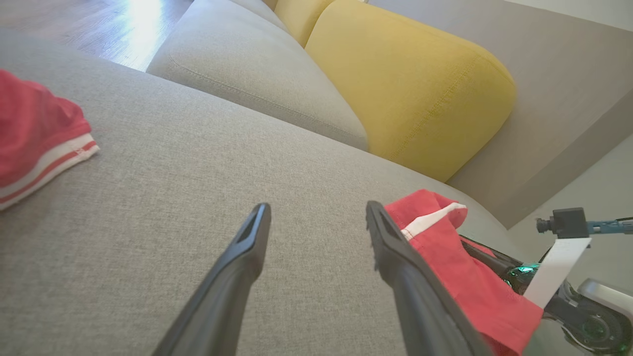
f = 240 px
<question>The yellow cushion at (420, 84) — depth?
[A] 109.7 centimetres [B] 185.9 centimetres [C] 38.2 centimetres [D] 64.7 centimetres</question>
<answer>[D] 64.7 centimetres</answer>
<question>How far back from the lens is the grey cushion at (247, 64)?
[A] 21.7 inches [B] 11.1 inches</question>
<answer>[A] 21.7 inches</answer>
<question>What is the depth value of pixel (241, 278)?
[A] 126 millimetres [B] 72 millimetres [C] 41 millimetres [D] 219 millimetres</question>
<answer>[B] 72 millimetres</answer>
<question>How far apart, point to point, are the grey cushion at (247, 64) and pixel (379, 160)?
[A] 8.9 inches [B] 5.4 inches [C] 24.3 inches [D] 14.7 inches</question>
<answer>[D] 14.7 inches</answer>
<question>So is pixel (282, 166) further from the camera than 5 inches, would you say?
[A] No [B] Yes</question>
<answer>[B] Yes</answer>
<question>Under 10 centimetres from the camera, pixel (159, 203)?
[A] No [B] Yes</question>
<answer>[A] No</answer>
